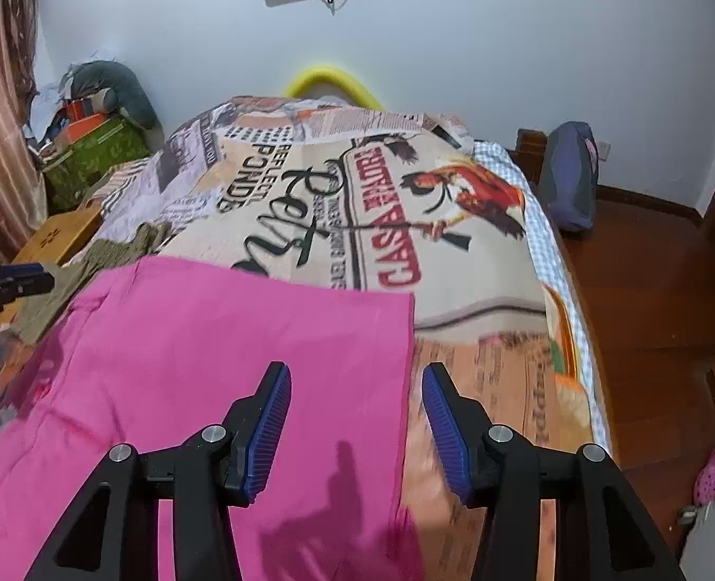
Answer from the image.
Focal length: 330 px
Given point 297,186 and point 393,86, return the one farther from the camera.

Point 393,86.

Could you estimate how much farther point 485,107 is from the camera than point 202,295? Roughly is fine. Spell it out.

Eighty-seven centimetres.

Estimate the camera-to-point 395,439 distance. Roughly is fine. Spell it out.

Eighteen centimetres.

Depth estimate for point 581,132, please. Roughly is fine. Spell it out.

Ninety-four centimetres.

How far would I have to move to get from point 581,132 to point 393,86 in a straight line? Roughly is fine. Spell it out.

Seventy-seven centimetres.

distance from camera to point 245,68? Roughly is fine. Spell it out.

One hundred nine centimetres.

